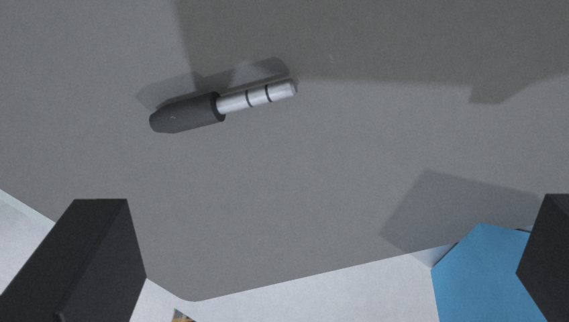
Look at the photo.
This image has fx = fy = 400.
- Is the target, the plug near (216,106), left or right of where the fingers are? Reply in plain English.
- To reach the plug near (216,106), the hand has to go left.
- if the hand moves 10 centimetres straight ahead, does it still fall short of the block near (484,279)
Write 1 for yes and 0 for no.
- 0
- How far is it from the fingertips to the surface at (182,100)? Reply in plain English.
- Right now, the surface at (182,100) is 8.6 centimetres from the gripper tips.
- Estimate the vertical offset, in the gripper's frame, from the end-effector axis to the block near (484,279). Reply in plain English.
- In the gripper's own frame, the block near (484,279)'s up/down displacement from the approach line is 7.6 centimetres down.
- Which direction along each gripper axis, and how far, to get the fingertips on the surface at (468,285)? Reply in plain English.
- In gripper coordinates, the offset from the fingertips to the surface at (468,285) is 7.6 centimetres to the right, 8.7 centimetres down and 6.6 centimetres forward.
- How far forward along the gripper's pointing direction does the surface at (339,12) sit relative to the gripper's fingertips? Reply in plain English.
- Measured along the approach axis, the fingertips are short of the surface at (339,12) by 6.2 centimetres.
